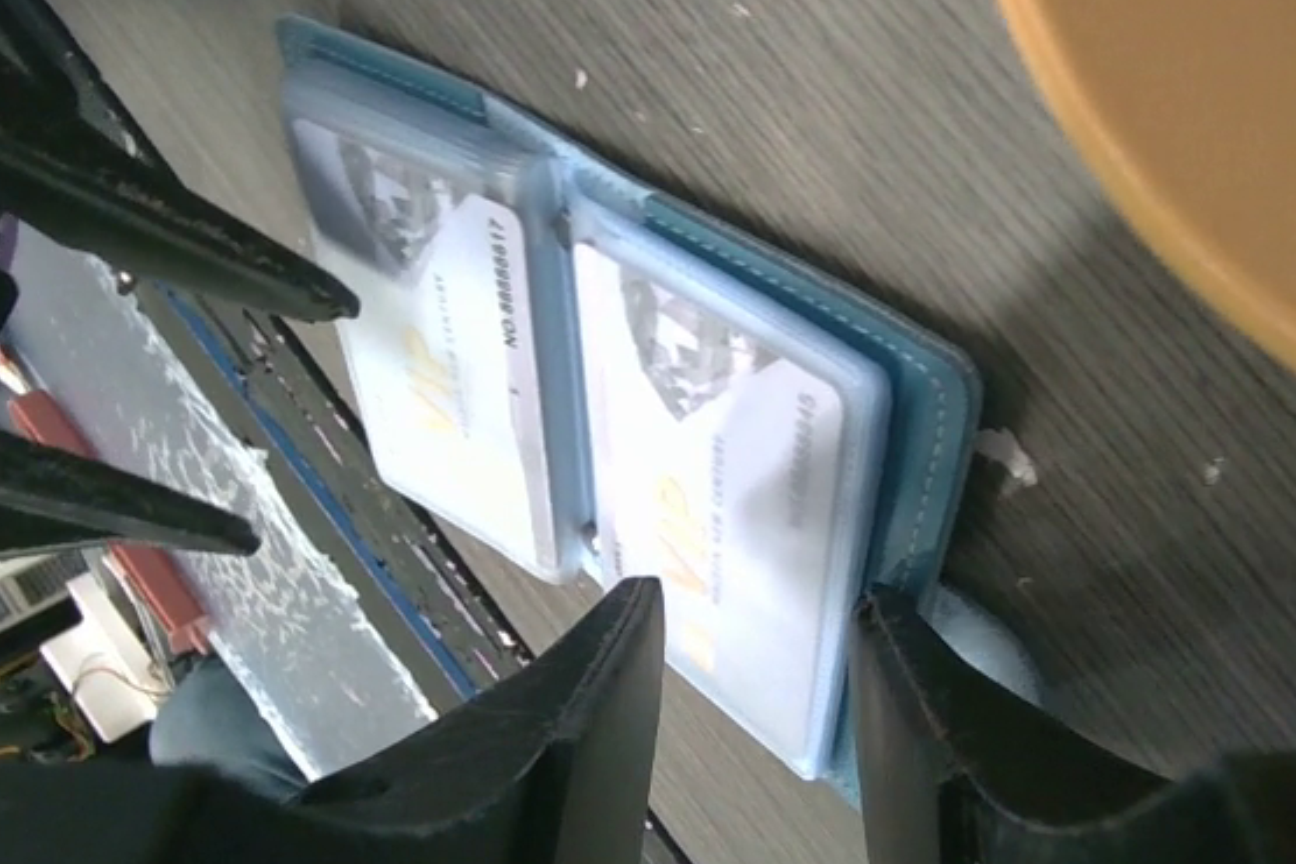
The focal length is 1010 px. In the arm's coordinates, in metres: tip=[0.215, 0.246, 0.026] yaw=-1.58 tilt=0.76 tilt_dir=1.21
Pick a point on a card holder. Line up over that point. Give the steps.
Card holder: pixel (924, 366)
Where the gripper would land: (790, 570)
Gap right in the picture ≈ 0.018 m
Gap up in the picture ≈ 0.041 m
Picture right, in the arm's axes = (cos(yaw), sin(yaw)) = (cos(-1.58), sin(-1.58)) = (-0.009, -1.000)
Picture up, in the arm's axes = (-sin(yaw), cos(yaw)) = (1.000, -0.009)
Move = gap right × picture right + gap up × picture up = 0.018 × (-0.009, -1.000) + 0.041 × (1.000, -0.009) = (0.041, -0.018) m
Goal = tip + move = (0.215, 0.246) + (0.041, -0.018) = (0.256, 0.228) m
Distance to move = √(0.041² + (-0.018)²) = 0.045 m
Lined up before moving (within 0.02 m)? 0.045 ≥ 0.02, so no
